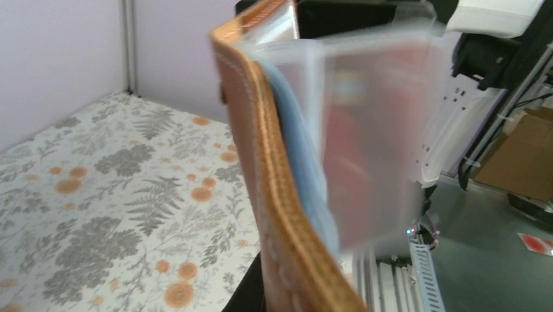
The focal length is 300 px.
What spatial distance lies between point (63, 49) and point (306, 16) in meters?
0.707

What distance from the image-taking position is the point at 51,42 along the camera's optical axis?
0.628m

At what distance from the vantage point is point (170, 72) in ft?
2.921

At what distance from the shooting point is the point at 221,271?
0.484 metres

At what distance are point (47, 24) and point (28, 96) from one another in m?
0.149

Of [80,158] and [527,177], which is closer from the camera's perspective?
[80,158]

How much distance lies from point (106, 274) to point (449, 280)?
59.3cm

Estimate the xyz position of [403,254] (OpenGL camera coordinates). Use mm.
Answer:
(251, -195, -589)

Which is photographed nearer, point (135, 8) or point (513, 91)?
point (513, 91)

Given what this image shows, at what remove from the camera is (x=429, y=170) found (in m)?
0.512

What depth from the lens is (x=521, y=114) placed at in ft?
2.497

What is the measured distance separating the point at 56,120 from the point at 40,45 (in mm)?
171

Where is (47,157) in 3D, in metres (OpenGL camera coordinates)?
(-0.454, -0.003, -0.605)

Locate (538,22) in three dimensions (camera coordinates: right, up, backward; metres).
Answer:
(0.319, 0.162, -0.359)

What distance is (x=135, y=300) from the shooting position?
420mm

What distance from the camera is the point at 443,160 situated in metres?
0.510

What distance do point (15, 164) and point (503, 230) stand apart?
107.3 cm

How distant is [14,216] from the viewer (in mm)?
486

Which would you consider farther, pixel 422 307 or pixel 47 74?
pixel 47 74

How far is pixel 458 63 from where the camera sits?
17.37 inches

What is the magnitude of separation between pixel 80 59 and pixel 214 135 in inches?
13.97

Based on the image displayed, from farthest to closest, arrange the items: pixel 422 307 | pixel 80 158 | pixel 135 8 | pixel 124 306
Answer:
pixel 135 8, pixel 80 158, pixel 422 307, pixel 124 306

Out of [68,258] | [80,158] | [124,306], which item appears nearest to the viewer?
[124,306]
